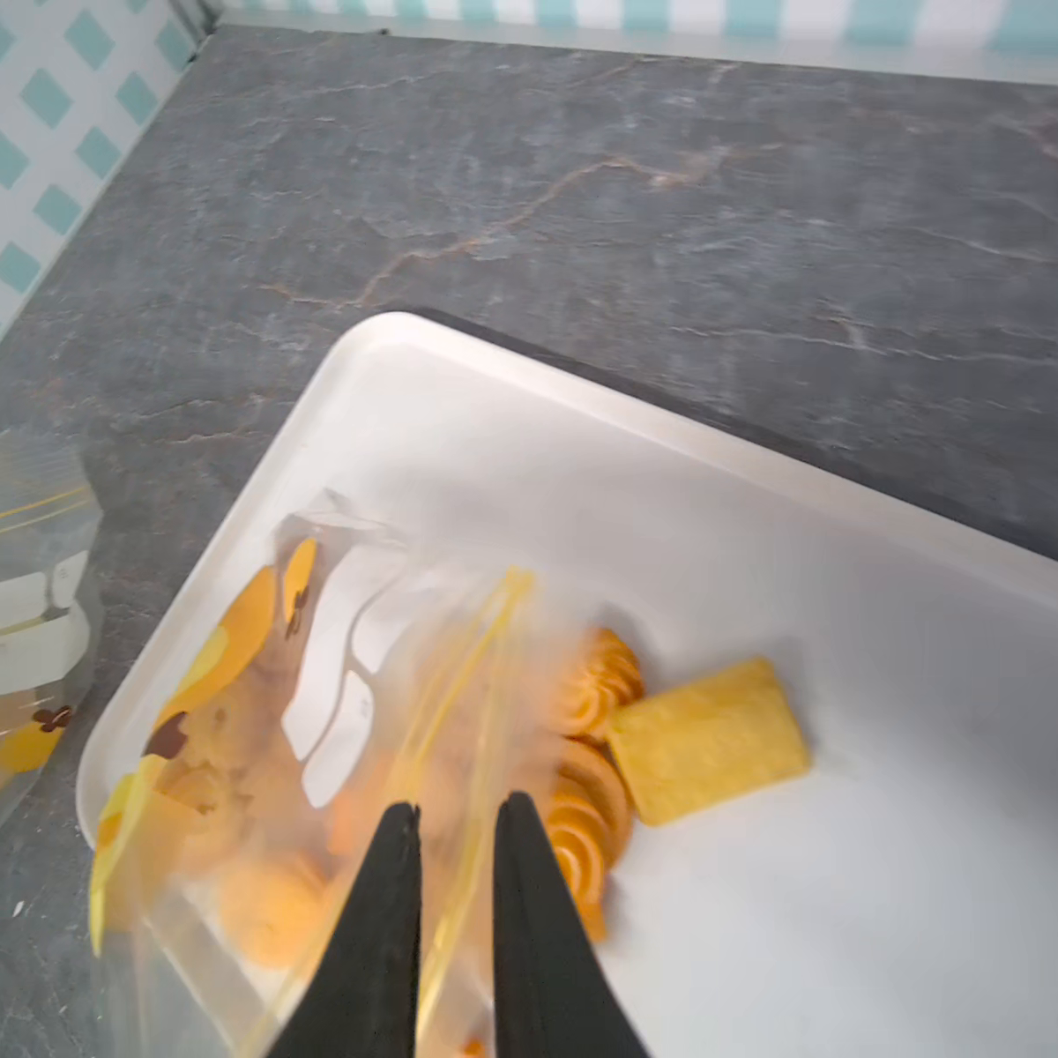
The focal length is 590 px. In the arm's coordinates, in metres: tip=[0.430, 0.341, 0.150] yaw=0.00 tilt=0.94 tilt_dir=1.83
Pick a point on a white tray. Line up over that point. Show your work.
White tray: pixel (902, 597)
Spot straight below the gripper: (453, 850)
Gap right in the image ≈ 0.113 m
Gap up in the image ≈ 0.065 m
Image right, in the arm's axes = (cos(yaw), sin(yaw)) = (cos(0.00), sin(0.00)) = (1.000, 0.000)
Image up, in the arm's axes = (-sin(yaw), cos(yaw)) = (0.000, 1.000)
Move = gap right * image right + gap up * image up = 0.113 * (1.000, 0.000) + 0.065 * (0.000, 1.000) = (0.113, 0.065) m
New position = tip + move = (0.430, 0.341) + (0.113, 0.065) = (0.543, 0.406) m
Distance to move = sqrt(0.113^2 + 0.065^2) = 0.130 m
Lined up before moving (within 0.02 m)? 0.130 >= 0.02, so no
